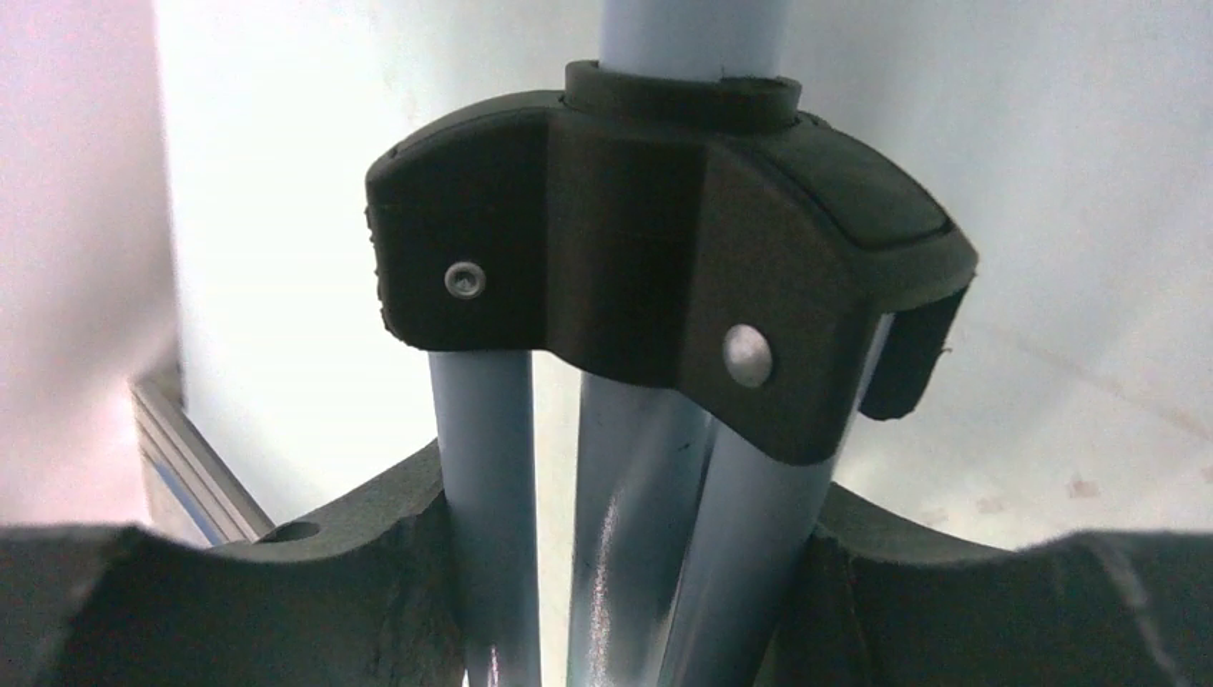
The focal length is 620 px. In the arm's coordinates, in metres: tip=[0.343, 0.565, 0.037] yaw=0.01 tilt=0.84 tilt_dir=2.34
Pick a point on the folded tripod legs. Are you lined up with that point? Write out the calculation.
Folded tripod legs: at (644, 501)
Where the gripper would land if it went straight down: (638, 395)
Error right in the picture ≈ 0.046 m
Error up in the picture ≈ 0.020 m (as if seen from straight overhead; perspective puts the point's pixel below the landing spot)
Picture right, in the arm's axes = (cos(yaw), sin(yaw)) = (cos(0.01), sin(0.01)) = (1.000, 0.010)
Picture up, in the arm's axes = (-sin(yaw), cos(yaw)) = (-0.010, 1.000)
Move = error right × picture right + error up × picture up = 0.046 × (1.000, 0.010) + 0.020 × (-0.010, 1.000) = (0.046, 0.020) m
Goal = tip + move = (0.343, 0.565) + (0.046, 0.020) = (0.389, 0.585) m
Length of the move = √(0.046² + 0.020²) = 0.050 m
Lined up (within 0.02 m)? 0.050 ≥ 0.02, so no
